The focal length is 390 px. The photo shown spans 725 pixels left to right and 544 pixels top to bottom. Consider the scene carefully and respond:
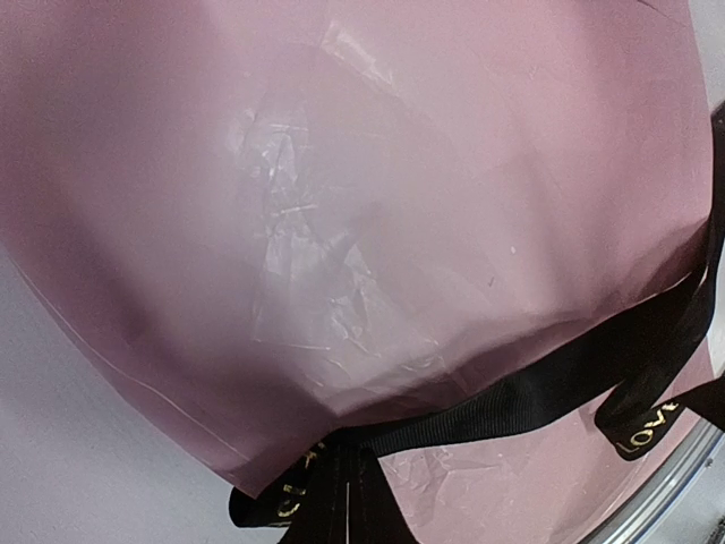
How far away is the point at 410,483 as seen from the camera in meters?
0.104

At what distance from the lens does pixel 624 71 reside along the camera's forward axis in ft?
0.303

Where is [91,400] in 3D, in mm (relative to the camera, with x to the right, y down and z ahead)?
(-92, 48, 109)

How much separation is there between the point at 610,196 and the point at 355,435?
10.4cm

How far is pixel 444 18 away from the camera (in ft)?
0.247

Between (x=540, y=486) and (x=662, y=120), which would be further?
(x=540, y=486)

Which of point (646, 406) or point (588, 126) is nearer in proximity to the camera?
point (588, 126)

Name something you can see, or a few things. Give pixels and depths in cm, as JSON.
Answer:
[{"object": "ribbon", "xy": [532, 397], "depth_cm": 10.2}, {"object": "paper", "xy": [340, 204], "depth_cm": 8.1}]

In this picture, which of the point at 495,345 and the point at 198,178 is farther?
the point at 495,345

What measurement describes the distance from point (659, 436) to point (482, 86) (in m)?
0.169

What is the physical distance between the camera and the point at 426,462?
0.103 m

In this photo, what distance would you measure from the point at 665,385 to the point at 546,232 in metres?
0.103

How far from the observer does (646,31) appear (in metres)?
0.090

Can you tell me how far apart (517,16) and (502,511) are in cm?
16.6

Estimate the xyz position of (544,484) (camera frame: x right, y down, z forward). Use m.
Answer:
(0.078, 0.089, 0.126)

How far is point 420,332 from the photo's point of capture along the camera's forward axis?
0.295 feet

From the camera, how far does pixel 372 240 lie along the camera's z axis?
0.275ft

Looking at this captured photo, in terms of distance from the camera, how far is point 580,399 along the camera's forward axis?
0.111 m
